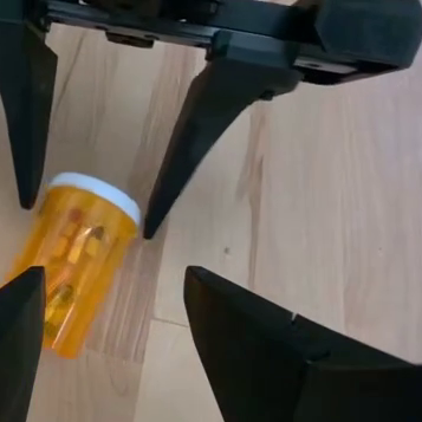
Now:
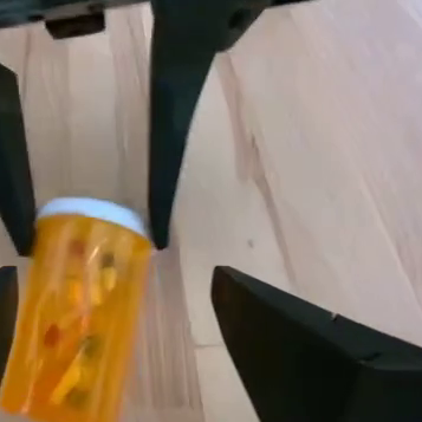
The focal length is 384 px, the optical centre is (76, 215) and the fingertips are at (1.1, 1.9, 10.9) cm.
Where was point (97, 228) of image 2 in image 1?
[98, 205]
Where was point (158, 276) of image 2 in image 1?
[140, 257]
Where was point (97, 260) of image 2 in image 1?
[89, 229]
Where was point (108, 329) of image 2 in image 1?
[85, 284]
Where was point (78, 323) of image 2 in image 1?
[62, 273]
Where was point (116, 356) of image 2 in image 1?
[87, 307]
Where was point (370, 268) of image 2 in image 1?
[317, 300]
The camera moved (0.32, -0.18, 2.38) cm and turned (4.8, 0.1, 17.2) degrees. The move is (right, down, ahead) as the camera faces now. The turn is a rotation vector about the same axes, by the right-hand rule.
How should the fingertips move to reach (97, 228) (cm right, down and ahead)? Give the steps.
Same point in image 1: (98, 205)
Lens distortion: small
Corrected for the turn = (98, 205) rotated by (-4.8, -0.1, -17.2) degrees = (98, 231)
Shift in y = 231 - 228 = 3 px, too small to triangulate
Depth by eye ≈ 12.2 cm
Right of the camera = (x - centre x) × depth / focal length = (97 - 76) × 12.2 / 384 = 0.7 cm
Down from the camera = (y - centre y) × depth / focal length = (228 - 215) × 12.2 / 384 = 0.4 cm
From the fingertips = (right, down, depth) - fingertips = (0.7, 0.4, 12.2) - (1.1, 1.9, 10.9) = (-0.4, -1.5, 1.3) cm
Would the fingertips close on that exact spot? no
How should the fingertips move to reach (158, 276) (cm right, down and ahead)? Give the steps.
Same point in image 1: (140, 257)
Lens distortion: small
Corrected for the turn = (140, 257) rotated by (-4.8, -0.1, -17.2) degrees = (154, 268)
Shift in y = 268 - 276 = -8 px, too small to triangulate
Depth by eye ≈ 16.2 cm
Right of the camera = (x - centre x) × depth / focal length = (158 - 76) × 16.2 / 384 = 3.5 cm
Down from the camera = (y - centre y) × depth / focal length = (276 - 215) × 16.2 / 384 = 2.6 cm
From the fingertips = (right, down, depth) - fingertips = (3.5, 2.6, 16.2) - (1.1, 1.9, 10.9) = (2.4, 0.7, 5.3) cm
Would the fingertips close on that exact spot? no
